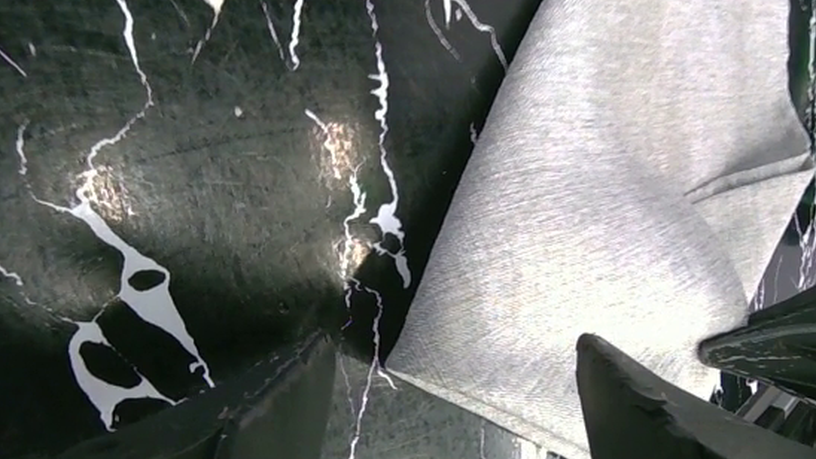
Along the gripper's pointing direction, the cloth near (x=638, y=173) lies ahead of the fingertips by 10.0 centimetres.
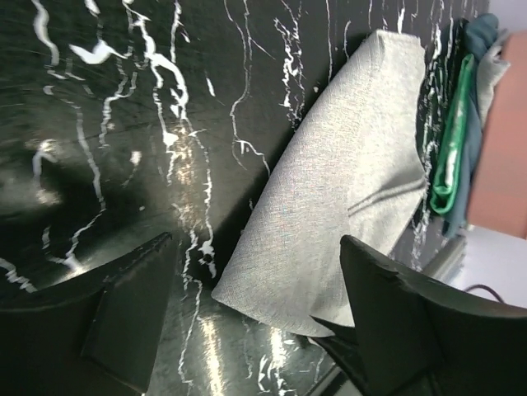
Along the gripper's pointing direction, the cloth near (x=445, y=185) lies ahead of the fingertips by 25.2 centimetres.
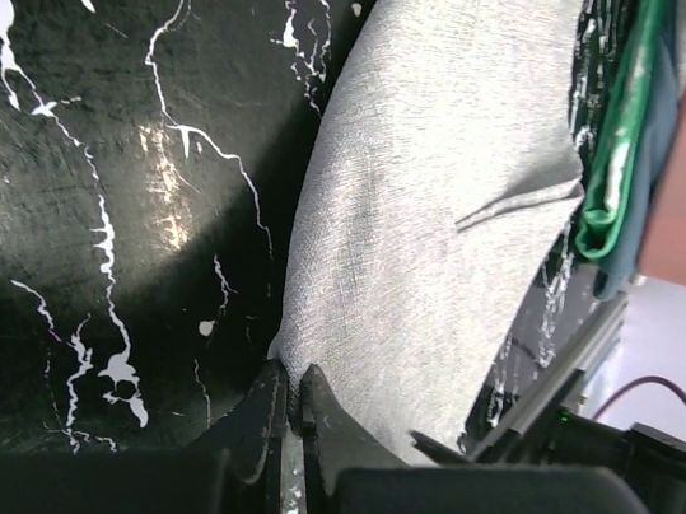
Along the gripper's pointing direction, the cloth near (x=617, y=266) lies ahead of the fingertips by 23.4 centimetres.
